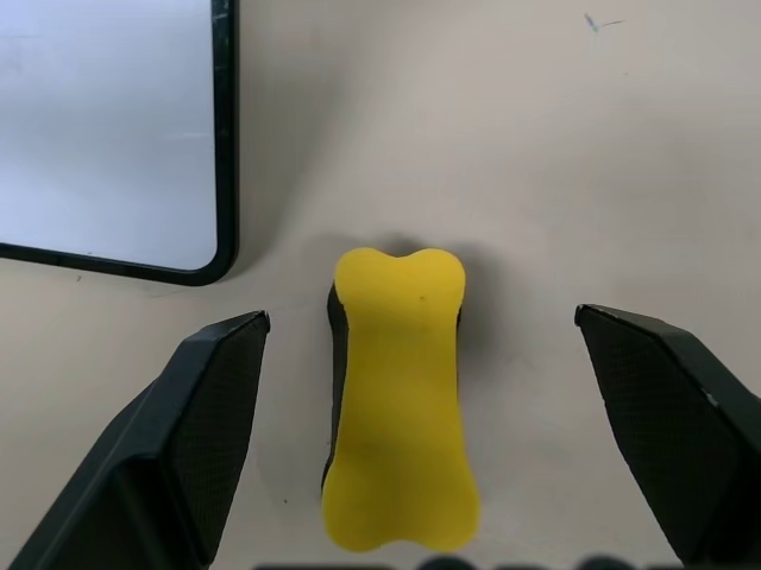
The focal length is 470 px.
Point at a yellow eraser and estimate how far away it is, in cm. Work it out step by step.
Position in the image: (400, 391)
Endpoints: (400, 257), (400, 540)
Size in the image = 540 − 257 = 283 px
Real size ≈ 6.6 cm
Depth = focal length × real size ÷ size in the image = 470 × 6.6 ÷ 283 = 11.0 cm
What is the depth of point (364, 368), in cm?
11.3
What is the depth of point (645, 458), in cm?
7.8
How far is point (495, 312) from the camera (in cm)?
13.4
